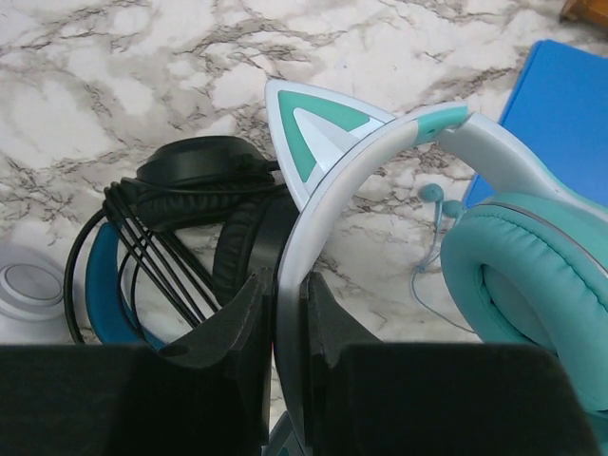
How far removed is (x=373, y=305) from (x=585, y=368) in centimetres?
20.4

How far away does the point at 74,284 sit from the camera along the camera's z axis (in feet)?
1.09

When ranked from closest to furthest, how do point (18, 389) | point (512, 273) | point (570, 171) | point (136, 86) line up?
point (18, 389) → point (512, 273) → point (570, 171) → point (136, 86)

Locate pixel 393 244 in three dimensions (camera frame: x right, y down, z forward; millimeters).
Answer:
(75, 10, 325)

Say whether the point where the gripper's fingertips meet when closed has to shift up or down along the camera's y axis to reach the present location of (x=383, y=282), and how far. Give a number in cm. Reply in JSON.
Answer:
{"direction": "down", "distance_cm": 2.5}

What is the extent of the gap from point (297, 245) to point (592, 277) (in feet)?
0.32

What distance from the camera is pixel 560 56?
31.2 cm

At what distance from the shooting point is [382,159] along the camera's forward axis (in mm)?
143

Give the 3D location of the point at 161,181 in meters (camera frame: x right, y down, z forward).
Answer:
(-0.095, -0.033, 0.242)

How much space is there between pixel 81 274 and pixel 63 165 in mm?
105

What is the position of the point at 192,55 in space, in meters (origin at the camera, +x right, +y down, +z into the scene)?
(-0.106, -0.164, 0.342)

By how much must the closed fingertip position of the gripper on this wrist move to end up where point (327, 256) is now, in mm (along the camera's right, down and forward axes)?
(24, 2, 179)

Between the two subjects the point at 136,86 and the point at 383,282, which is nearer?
the point at 383,282

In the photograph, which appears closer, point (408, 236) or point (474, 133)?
point (474, 133)

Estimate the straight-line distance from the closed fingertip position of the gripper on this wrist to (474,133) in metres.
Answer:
0.10

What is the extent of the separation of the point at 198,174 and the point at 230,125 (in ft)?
0.38

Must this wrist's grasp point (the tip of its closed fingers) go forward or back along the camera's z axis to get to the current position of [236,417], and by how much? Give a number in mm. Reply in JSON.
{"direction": "back", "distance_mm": 83}

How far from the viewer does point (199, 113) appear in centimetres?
34.0

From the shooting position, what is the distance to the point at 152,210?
25.0 cm

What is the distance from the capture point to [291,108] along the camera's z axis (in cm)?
14.5

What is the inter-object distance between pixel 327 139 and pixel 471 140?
62mm

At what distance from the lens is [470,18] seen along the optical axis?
1.064 feet

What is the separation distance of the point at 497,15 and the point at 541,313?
30.1cm

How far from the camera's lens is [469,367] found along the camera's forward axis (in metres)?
0.03

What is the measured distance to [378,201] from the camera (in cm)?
32.6

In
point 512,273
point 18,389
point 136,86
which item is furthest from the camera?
point 136,86

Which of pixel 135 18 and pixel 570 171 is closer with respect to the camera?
pixel 570 171
